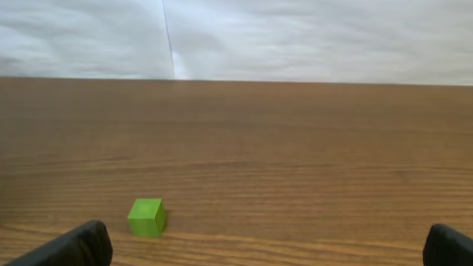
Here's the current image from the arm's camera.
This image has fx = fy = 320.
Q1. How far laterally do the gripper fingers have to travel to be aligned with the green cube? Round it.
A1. 12 centimetres left, roughly.

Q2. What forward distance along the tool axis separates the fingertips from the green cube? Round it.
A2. Looks like 16 centimetres.

